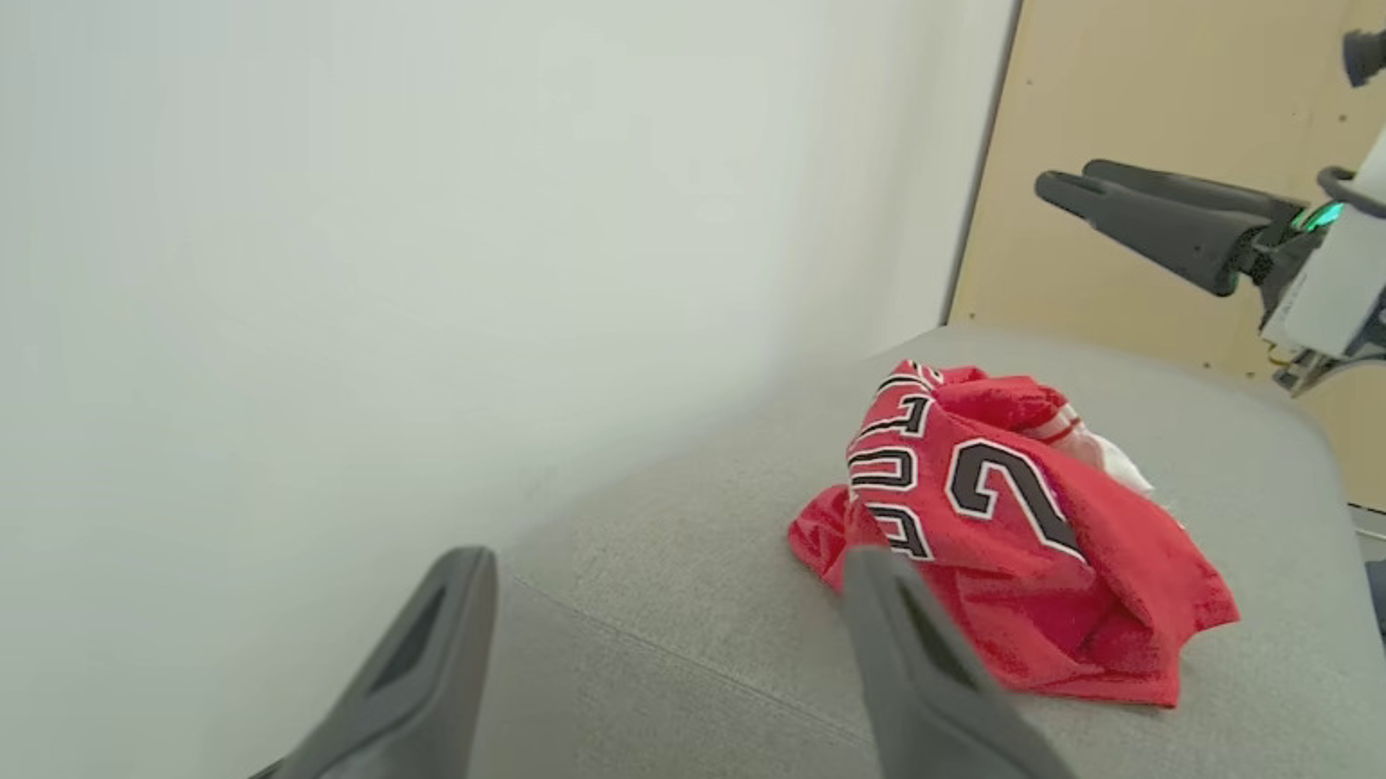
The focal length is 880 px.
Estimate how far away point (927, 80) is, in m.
1.598
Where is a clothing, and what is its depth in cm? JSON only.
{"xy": [1012, 528], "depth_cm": 42.4}
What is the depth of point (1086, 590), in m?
0.435
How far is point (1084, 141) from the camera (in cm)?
174.4
